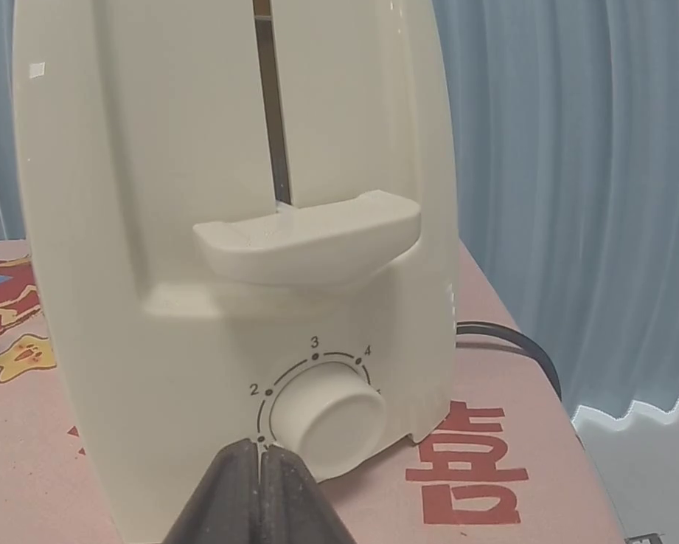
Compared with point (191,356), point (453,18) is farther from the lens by 68.8 cm.
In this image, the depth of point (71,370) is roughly 7.1 cm.
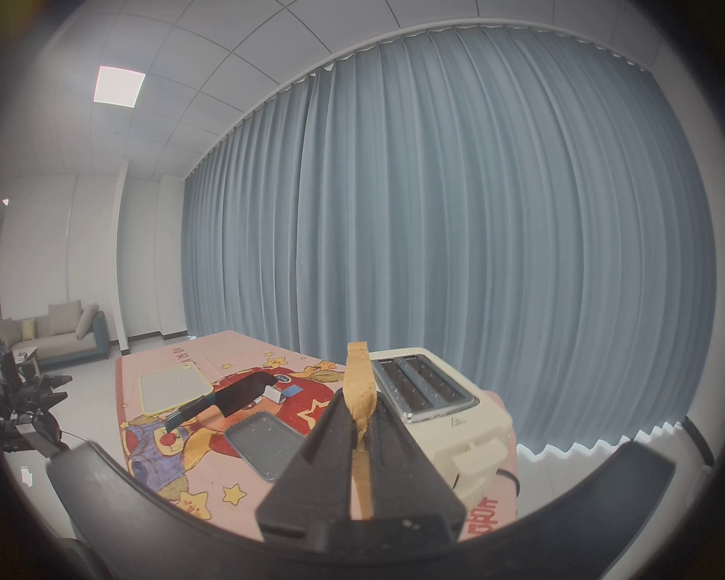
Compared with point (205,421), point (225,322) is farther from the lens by 163.4 cm.
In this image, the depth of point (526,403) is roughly 75.4 cm.
